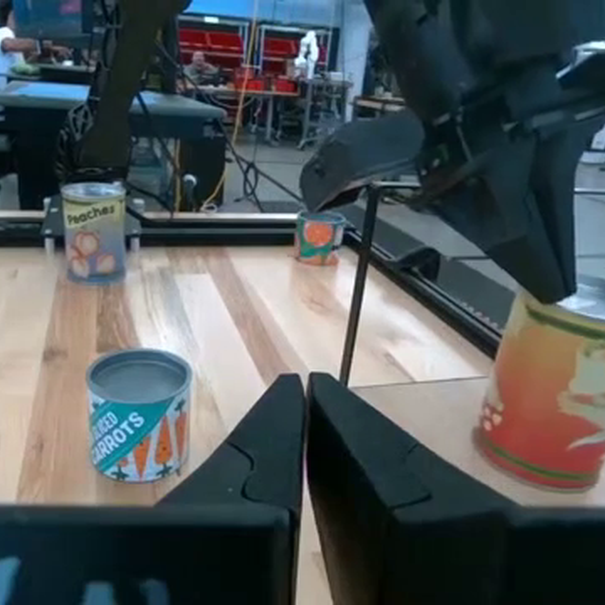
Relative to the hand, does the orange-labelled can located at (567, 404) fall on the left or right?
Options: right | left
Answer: right
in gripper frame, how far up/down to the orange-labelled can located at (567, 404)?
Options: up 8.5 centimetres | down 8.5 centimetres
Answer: down 8.5 centimetres
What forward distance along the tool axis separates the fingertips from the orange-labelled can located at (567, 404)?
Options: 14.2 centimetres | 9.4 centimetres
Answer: 14.2 centimetres
